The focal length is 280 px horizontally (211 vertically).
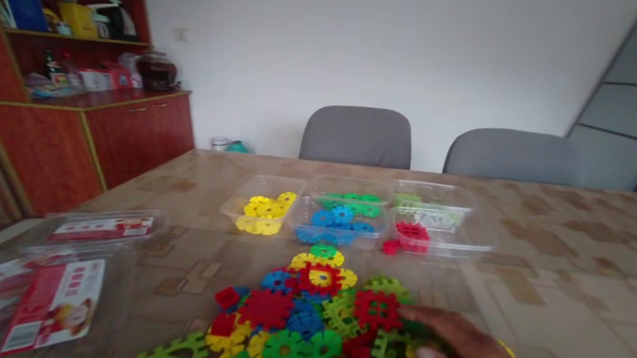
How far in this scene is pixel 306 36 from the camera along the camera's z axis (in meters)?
1.34

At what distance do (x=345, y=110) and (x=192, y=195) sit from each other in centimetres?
64.3

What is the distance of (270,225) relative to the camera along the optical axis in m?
0.49

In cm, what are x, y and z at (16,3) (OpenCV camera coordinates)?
(-109.1, -84.6, 98.0)

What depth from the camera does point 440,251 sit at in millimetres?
465

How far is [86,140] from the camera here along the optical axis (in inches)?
48.90

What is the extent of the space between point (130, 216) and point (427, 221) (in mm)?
512

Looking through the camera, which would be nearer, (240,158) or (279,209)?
(279,209)

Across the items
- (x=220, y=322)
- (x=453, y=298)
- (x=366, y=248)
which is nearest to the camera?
(x=220, y=322)

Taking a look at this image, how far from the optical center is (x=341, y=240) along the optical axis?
476mm

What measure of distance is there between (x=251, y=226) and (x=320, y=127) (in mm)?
644

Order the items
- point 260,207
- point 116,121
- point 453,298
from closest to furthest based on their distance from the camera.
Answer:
point 453,298 → point 260,207 → point 116,121

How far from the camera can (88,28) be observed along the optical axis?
1.25 meters

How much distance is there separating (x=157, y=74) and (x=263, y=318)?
6.119ft

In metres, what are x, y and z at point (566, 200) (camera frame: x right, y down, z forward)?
(0.617, 0.069, 0.668)

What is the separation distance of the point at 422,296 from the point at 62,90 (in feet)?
6.01

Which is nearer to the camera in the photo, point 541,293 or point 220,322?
point 220,322

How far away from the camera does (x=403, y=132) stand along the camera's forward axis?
980mm

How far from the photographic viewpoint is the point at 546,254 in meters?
0.48

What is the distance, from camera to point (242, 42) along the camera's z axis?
1.48m

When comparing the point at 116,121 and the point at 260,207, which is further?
the point at 116,121

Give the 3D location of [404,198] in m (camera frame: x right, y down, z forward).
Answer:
(0.182, 0.051, 0.588)

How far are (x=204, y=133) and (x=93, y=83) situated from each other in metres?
0.69
